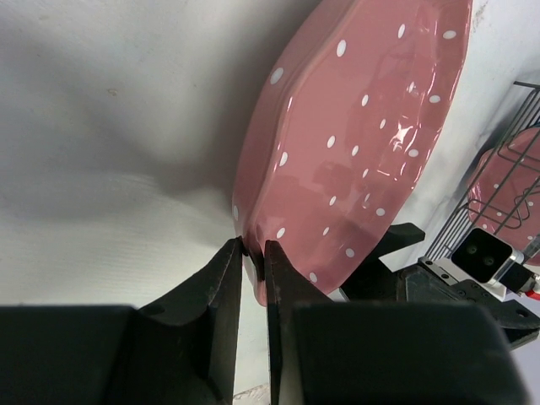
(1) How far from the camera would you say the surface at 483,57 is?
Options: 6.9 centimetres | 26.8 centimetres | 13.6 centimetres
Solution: 26.8 centimetres
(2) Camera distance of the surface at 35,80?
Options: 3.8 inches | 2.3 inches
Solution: 3.8 inches
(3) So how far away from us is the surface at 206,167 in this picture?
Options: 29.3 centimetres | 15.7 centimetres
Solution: 15.7 centimetres
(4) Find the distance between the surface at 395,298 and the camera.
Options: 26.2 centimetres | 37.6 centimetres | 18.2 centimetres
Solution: 26.2 centimetres
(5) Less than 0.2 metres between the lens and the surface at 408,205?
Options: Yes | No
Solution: No
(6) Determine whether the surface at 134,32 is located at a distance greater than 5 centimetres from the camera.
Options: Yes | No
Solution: Yes
